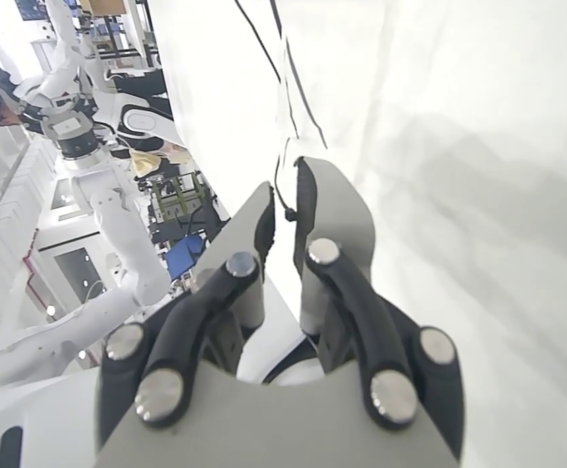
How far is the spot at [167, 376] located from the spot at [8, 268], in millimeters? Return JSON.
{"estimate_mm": 5759}

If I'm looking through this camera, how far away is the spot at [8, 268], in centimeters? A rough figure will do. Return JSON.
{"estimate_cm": 437}

